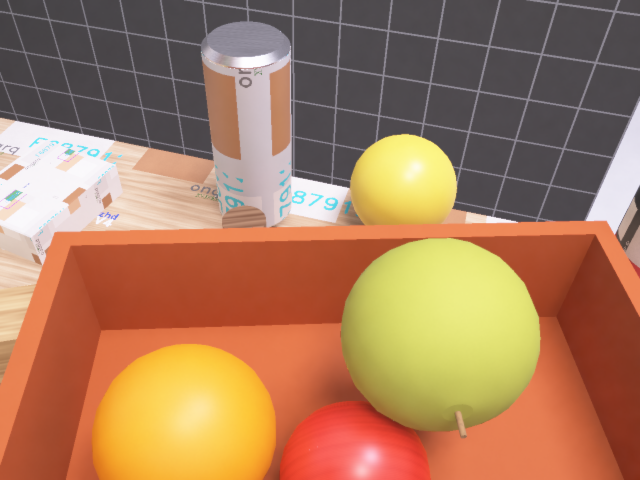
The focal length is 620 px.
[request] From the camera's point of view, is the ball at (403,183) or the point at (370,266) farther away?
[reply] the ball at (403,183)
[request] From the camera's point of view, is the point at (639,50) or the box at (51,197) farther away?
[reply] the point at (639,50)
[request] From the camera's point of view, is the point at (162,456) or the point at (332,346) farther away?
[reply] the point at (332,346)
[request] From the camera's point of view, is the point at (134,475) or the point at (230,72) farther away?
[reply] the point at (230,72)
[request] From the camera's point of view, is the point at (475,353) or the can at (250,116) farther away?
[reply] the can at (250,116)
